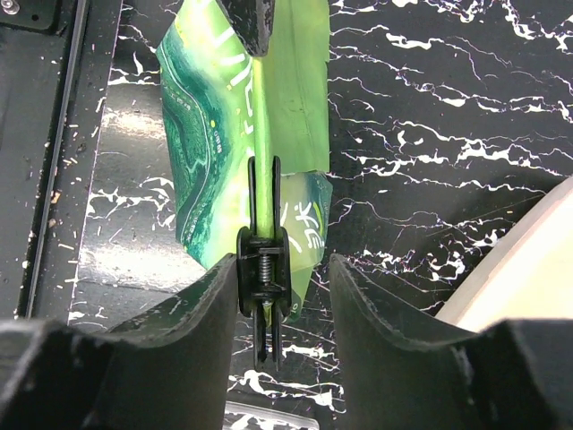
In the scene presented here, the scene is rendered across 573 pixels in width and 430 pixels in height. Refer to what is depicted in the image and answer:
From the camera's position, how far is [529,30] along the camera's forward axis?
1.332 feet

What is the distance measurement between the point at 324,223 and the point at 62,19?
32.8cm

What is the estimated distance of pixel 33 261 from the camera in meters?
0.327

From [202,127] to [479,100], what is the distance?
0.322 metres

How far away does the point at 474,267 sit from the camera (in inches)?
15.09

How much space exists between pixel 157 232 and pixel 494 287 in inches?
12.19

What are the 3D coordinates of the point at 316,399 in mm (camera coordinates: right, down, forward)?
(27, 183, 354)

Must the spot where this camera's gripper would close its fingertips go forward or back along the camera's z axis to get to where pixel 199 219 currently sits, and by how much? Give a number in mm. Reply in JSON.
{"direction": "forward", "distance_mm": 70}

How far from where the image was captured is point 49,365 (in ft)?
0.107

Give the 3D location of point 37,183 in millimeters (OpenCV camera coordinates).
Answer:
(-238, -34, 326)

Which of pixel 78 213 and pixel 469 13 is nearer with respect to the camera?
pixel 78 213

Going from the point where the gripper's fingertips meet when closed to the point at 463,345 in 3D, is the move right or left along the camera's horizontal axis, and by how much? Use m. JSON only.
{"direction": "right", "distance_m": 0.022}

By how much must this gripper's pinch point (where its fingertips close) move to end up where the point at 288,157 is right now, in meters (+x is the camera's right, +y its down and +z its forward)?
(0.001, -0.054, 0.048)

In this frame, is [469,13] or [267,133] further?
[469,13]

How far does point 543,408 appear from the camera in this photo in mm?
30

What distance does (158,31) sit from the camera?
1.144 ft

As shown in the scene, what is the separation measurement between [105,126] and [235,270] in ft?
0.950

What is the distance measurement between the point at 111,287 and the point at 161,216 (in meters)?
0.082

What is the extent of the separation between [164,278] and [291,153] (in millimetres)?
209

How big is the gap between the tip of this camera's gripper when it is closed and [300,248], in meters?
0.054

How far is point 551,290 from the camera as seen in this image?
26.5 centimetres

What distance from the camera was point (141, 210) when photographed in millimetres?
339

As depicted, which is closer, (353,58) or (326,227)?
(326,227)

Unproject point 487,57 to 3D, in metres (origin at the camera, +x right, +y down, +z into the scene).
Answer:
(0.226, -0.184, 0.397)

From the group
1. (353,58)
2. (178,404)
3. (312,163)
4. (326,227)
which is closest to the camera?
(178,404)

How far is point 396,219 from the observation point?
37.4 centimetres

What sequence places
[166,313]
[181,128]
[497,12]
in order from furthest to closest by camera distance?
[497,12]
[181,128]
[166,313]
